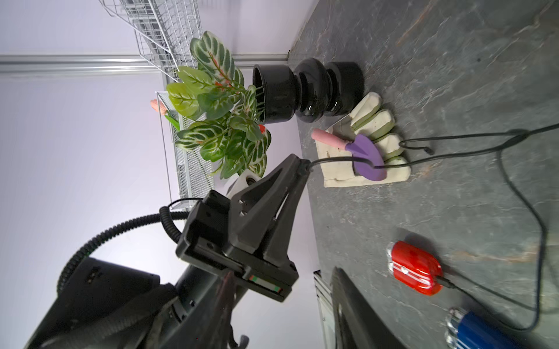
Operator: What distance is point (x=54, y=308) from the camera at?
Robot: 12 cm
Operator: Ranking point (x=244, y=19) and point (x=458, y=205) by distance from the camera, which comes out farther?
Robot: Point (x=244, y=19)
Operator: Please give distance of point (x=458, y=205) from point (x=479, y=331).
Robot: 12 cm
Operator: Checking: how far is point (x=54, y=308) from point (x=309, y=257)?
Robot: 66 cm
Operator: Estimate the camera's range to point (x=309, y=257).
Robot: 70 cm
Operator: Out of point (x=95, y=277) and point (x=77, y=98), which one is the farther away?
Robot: Point (x=77, y=98)
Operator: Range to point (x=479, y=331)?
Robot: 21 cm
